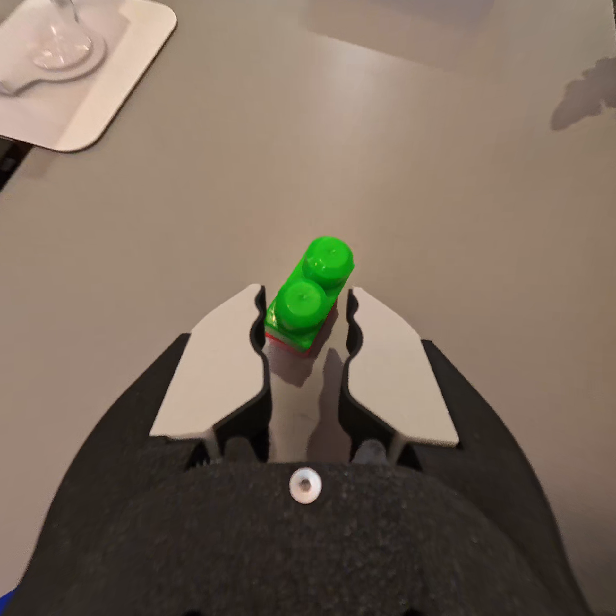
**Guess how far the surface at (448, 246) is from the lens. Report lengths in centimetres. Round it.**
24cm

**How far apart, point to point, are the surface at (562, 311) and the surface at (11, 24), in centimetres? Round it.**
62cm

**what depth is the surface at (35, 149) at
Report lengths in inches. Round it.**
10in

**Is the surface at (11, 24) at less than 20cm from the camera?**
No

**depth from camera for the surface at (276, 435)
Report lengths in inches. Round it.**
7in

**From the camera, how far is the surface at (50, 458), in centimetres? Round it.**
17cm

